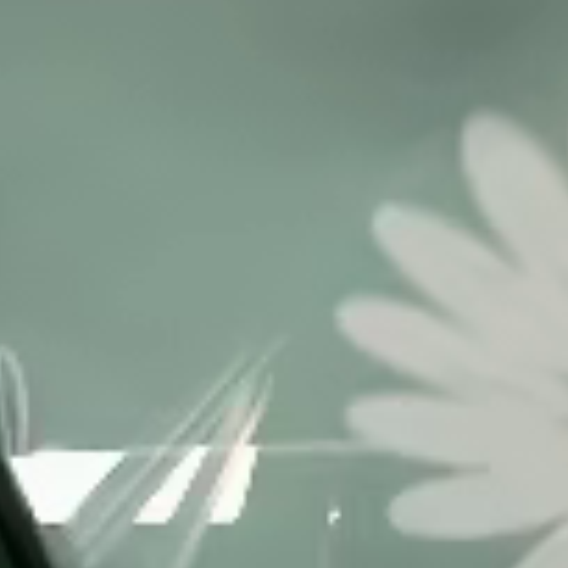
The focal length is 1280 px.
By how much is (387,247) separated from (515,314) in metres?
0.025

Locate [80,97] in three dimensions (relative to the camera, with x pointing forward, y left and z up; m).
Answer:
(0.239, 0.038, 0.035)

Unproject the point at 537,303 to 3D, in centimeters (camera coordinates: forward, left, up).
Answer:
(22.1, -4.3, -0.3)

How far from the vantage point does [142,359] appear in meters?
0.264

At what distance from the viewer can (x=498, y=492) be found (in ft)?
0.800

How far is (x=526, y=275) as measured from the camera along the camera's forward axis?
219 mm

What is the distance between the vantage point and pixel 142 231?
0.248 metres

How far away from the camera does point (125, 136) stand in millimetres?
239

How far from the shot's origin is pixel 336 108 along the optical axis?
219 mm

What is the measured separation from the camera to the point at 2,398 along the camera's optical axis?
11.27 inches

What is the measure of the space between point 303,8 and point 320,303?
55 millimetres

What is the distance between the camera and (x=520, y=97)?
0.205 metres

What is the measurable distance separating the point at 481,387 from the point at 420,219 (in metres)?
0.034

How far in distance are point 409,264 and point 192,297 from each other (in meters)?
0.047

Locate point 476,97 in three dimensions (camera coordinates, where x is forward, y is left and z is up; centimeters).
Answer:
(20.8, -3.1, 3.0)

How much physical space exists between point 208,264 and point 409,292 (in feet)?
0.132

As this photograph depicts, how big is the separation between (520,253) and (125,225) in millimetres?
77

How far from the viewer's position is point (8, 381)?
28.3 cm
